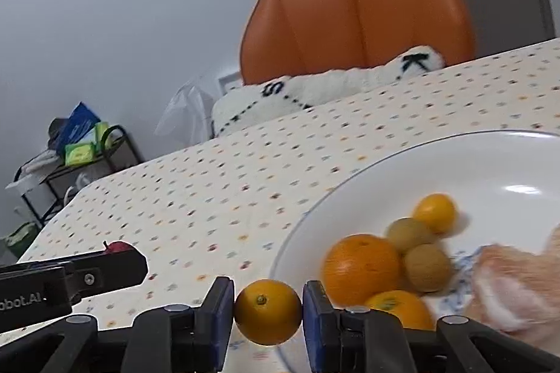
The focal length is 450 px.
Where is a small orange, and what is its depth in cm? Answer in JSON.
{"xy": [267, 309], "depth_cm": 12.6}
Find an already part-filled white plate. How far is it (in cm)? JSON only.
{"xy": [530, 157], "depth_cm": 24.3}
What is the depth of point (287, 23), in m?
0.851
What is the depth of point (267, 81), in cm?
87.1
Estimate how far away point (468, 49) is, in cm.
60.6
